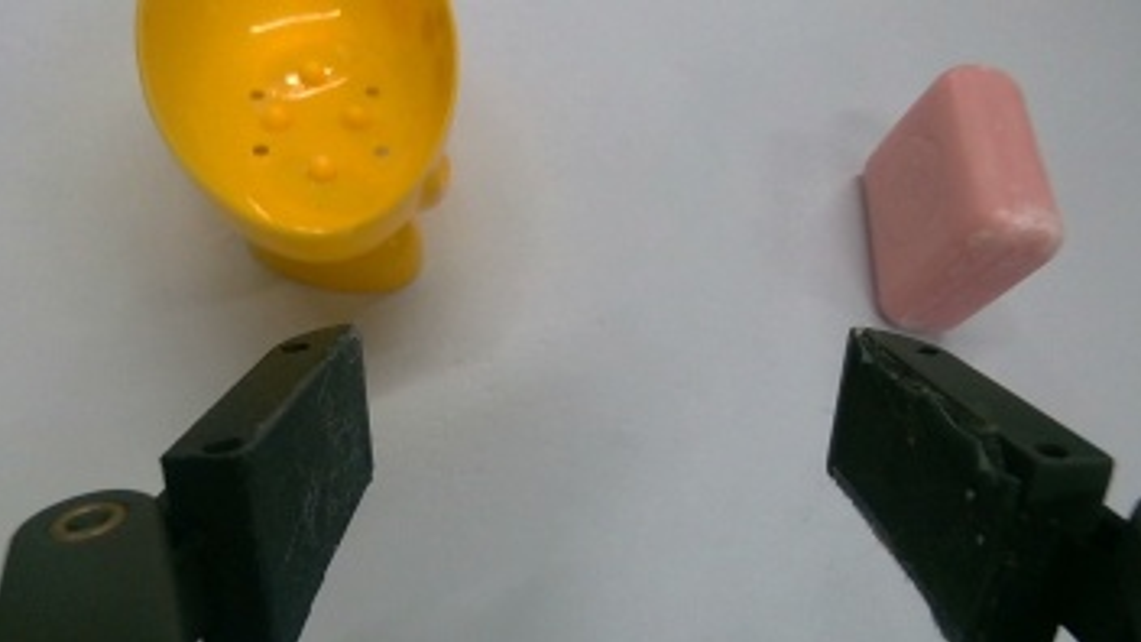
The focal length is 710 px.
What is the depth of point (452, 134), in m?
0.237
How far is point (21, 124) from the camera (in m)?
0.203
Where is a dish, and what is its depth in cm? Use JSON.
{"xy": [303, 121], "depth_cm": 18.0}
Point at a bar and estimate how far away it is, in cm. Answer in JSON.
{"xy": [961, 196], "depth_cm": 20.8}
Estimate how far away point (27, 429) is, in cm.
16.6
